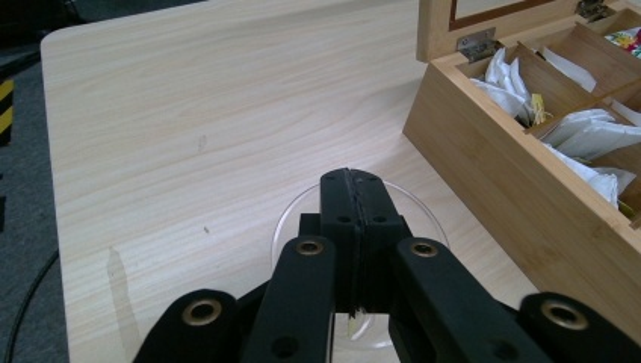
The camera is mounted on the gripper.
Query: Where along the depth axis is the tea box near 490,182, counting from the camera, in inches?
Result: approximately 8.8 inches
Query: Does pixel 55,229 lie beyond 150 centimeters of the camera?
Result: nope
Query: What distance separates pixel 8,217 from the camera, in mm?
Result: approximately 949 millimeters
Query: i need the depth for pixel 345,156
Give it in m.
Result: approximately 0.275 meters
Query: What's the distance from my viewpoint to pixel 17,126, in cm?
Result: approximately 113.5 centimeters
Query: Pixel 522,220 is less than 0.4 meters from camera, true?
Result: yep
